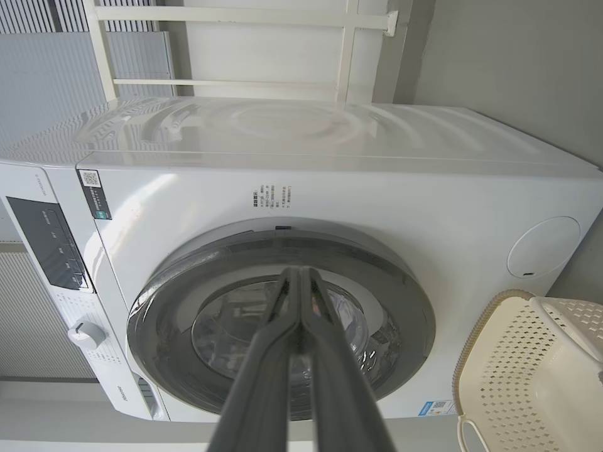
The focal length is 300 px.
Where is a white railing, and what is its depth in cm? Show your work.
Location: (348, 21)
Opposite edges: (94, 50), (352, 50)
Span in pixels = 352 - 94 = 258 px
Actual span ≈ 74.3 cm
Distance from the camera = focal length * actual span / span in pixels = 300 * 74.3 / 258 = 86.4 cm
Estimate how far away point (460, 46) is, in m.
0.72
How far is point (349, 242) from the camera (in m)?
0.34
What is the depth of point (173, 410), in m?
0.57
